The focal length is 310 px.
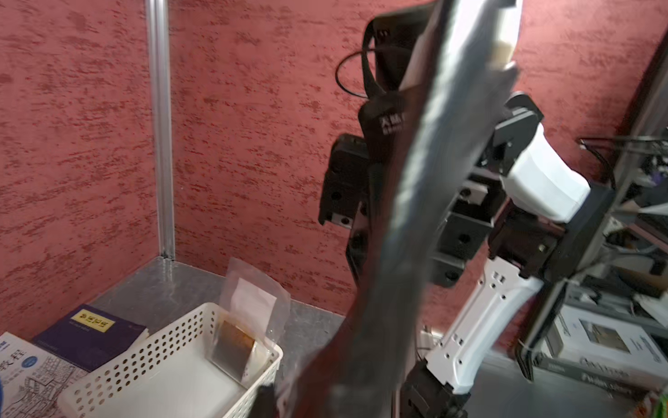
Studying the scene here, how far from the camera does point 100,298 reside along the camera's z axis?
2.182ft

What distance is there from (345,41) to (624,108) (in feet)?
1.723

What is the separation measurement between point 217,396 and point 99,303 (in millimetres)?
381

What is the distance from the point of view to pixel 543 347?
31.65 inches

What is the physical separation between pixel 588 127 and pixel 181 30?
2.954ft

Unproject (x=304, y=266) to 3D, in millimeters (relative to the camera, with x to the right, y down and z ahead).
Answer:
(-90, 155, 863)

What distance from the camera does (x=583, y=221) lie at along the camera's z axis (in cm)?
40.7

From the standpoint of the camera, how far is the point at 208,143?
2.661 feet

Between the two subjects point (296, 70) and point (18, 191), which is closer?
point (18, 191)

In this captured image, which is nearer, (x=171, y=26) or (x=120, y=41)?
(x=120, y=41)

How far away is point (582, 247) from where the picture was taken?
0.420 metres

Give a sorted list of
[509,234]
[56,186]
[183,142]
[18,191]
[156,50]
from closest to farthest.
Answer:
1. [509,234]
2. [18,191]
3. [56,186]
4. [156,50]
5. [183,142]

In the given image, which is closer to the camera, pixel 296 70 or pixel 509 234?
pixel 509 234

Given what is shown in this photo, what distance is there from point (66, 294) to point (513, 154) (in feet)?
2.819

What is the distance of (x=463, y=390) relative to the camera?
46.7 cm

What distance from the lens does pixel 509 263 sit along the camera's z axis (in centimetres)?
44.6

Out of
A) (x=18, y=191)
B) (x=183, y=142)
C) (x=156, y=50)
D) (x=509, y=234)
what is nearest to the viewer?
(x=509, y=234)

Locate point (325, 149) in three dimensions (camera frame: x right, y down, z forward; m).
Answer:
(-0.026, -0.133, 0.759)

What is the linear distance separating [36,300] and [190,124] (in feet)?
1.702

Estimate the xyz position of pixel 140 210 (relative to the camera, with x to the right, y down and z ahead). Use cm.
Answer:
(-54.8, 0.4, 79.6)

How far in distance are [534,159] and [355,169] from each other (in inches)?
9.62

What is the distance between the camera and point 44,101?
50.7cm

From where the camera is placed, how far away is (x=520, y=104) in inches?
11.03
